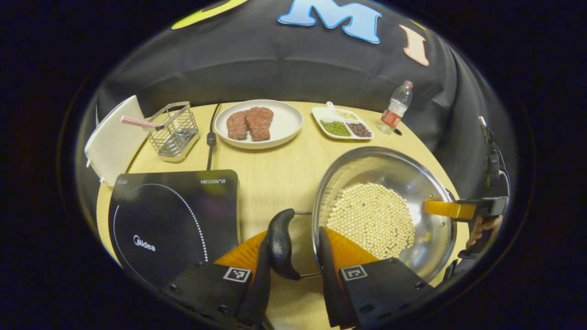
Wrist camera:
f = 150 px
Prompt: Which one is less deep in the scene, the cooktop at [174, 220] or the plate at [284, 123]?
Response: The cooktop.

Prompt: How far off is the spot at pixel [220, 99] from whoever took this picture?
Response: About 420 millimeters.

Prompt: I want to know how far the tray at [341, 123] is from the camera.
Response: About 379 millimeters.

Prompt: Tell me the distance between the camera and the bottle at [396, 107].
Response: About 338 millimeters.

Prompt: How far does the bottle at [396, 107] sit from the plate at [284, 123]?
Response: About 357 millimeters.

